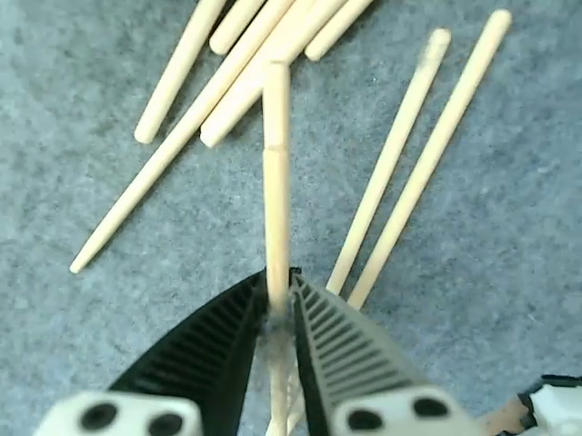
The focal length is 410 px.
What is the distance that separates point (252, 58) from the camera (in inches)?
4.60

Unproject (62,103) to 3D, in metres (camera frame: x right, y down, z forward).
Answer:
(-0.070, -0.035, 0.126)

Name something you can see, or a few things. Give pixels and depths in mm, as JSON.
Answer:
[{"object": "carpet", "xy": [83, 137], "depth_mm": 131}]

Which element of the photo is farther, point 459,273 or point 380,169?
point 459,273

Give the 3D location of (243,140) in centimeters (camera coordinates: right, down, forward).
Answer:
(-1.5, -2.5, 13.2)

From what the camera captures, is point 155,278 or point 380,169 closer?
point 380,169

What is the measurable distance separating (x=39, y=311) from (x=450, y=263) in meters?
0.162

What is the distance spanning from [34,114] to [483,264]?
0.163 m

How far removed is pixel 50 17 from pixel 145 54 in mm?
27

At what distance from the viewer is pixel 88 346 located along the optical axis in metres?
0.174

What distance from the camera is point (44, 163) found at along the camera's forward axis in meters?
0.135

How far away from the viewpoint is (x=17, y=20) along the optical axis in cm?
11.4

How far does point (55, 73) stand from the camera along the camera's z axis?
12.1cm

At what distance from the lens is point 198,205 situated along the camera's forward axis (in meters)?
0.143

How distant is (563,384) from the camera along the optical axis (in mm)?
185

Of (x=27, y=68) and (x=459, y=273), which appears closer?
(x=27, y=68)

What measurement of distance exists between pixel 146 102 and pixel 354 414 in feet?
0.340

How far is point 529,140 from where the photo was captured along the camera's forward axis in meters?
0.132
